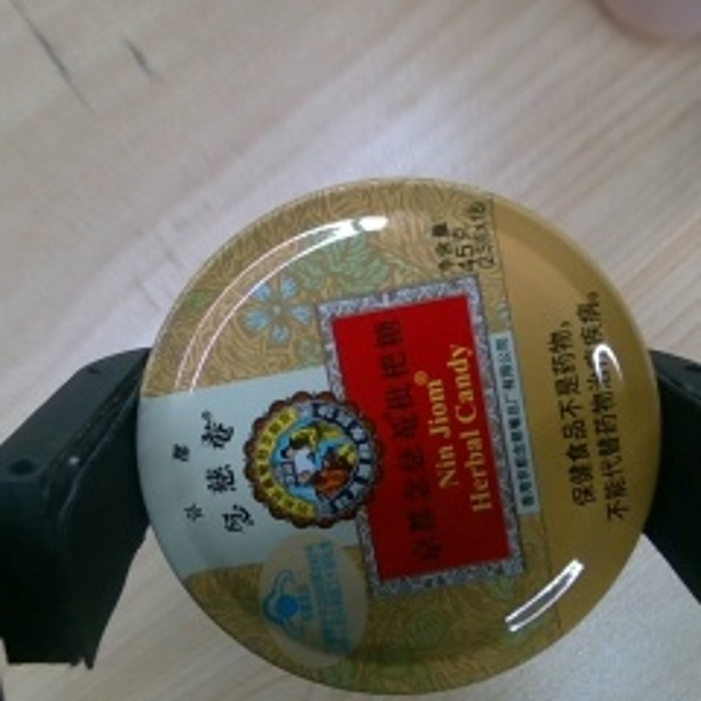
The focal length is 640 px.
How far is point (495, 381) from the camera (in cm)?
7.8
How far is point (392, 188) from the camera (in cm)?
7.8
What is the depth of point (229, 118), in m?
0.19
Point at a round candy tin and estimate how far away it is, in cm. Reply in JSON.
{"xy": [401, 430], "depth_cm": 7.8}
